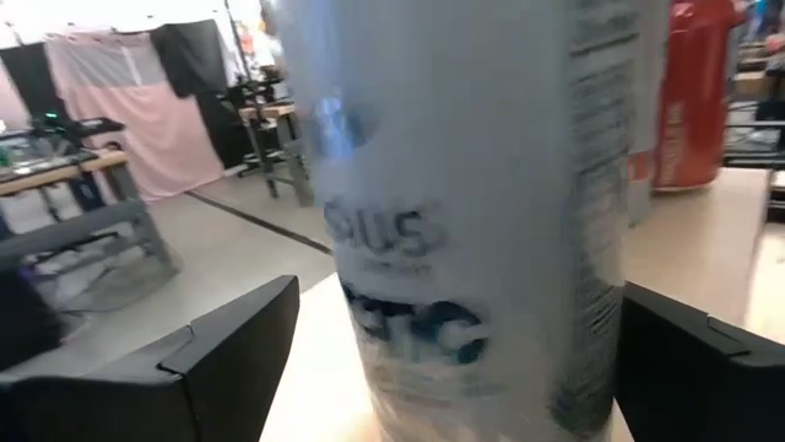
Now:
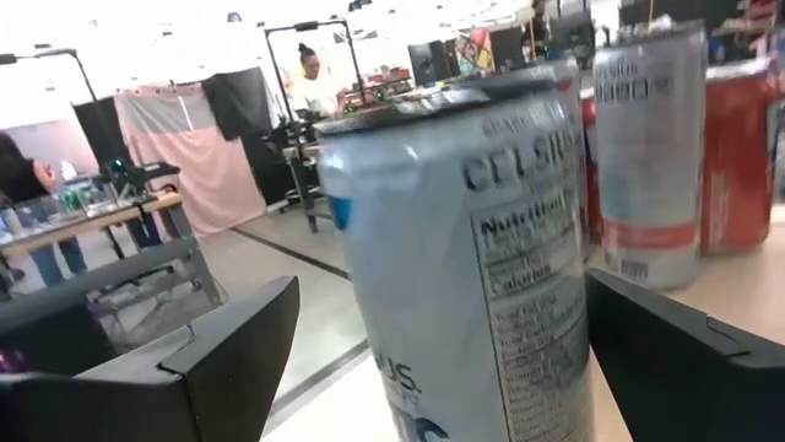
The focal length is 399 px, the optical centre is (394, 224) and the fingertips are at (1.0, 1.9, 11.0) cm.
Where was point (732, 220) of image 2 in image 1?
[683, 162]
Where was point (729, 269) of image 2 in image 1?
[676, 210]
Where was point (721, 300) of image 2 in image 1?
[669, 239]
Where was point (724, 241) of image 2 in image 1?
[673, 183]
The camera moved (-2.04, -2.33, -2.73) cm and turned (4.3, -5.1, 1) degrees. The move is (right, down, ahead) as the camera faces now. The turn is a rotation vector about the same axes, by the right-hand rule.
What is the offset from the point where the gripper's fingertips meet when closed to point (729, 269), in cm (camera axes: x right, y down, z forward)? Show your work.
Match in image 1: (676, 210)
Lens distortion: small
Corrected for the turn = (676, 210) rotated by (-4.3, 5.1, -1) degrees = (733, 234)
Disparity in y = 234 − 269 = -35 px
Pixels from centre = 234 − 224 = 10 px
Depth = (focal length × move down − pixels from centre × move ahead) ÷ disparity = (399 × (-2.33) − 10 × (-2.73)) ÷ (-35) = (-929.67 − (-27.3)) ÷ (-35) = -902.37 ÷ (-35) = 25.8 cm
Right of the camera ≈ 21.9 cm
Down from the camera ≈ 3.0 cm
From the fingertips = (right, down, depth) − fingertips = (21.9, 3.0, 25.8) − (1.0, 1.9, 11.0) = (20.9, 1.1, 14.8) cm
Between the fingers? no
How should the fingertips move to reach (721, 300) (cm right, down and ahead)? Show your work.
Match in image 1: (669, 239)
Lens distortion: small
Corrected for the turn = (669, 239) rotated by (-4.3, 5.1, -1) degrees = (727, 266)
Disparity in y = 266 − 300 = -34 px
Pixels from centre = 266 − 224 = 42 px
Depth = (focal length × move down − pixels from centre × move ahead) ÷ disparity = (399 × (-2.33) − 42 × (-2.73)) ÷ (-34) = (-929.67 − (-114.66)) ÷ (-34) = -815.01 ÷ (-34) = 24.0 cm
Right of the camera ≈ 20.0 cm
Down from the camera ≈ 4.6 cm
From the fingertips = (right, down, depth) − fingertips = (20.0, 4.6, 24.0) − (1.0, 1.9, 11.0) = (19.0, 2.7, 13.0) cm
Between the fingers? no
